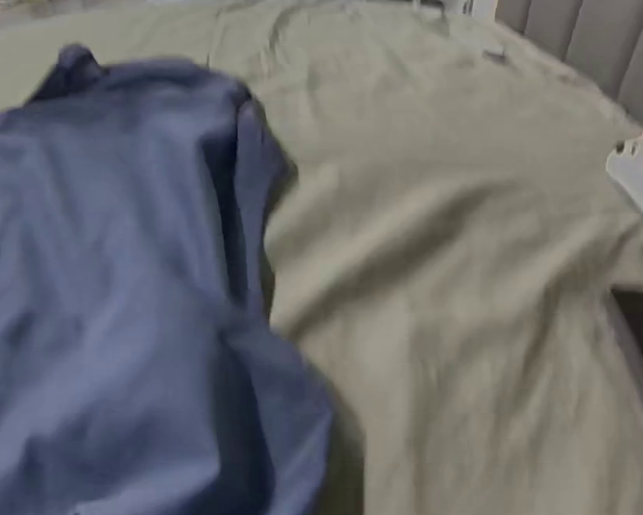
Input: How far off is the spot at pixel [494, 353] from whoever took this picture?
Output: 8.4 in
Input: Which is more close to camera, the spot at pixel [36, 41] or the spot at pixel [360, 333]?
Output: the spot at pixel [360, 333]
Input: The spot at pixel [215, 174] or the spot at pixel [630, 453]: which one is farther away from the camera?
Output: the spot at pixel [215, 174]
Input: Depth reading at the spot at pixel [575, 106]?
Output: 21.5 in
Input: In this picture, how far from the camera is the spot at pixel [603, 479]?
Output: 6.5 in
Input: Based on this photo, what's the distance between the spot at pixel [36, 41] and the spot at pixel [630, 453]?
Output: 37.3 in
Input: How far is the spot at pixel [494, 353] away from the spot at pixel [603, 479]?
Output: 3.4 in
